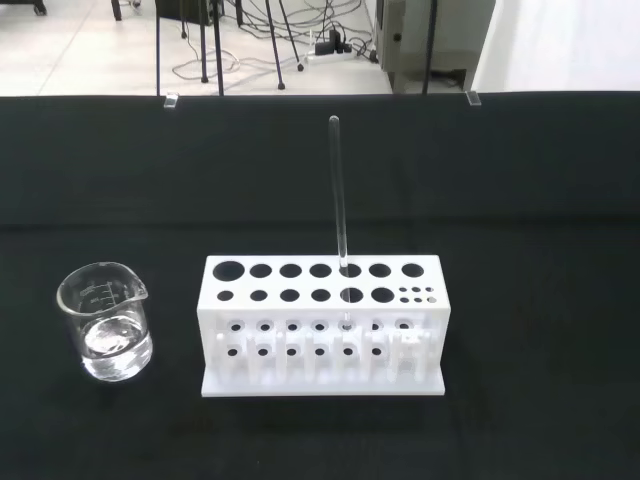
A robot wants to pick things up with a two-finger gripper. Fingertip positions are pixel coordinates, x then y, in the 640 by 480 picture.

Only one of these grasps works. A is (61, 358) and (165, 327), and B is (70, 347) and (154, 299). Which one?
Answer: B

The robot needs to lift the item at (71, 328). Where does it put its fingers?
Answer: [[55, 327], [155, 293]]

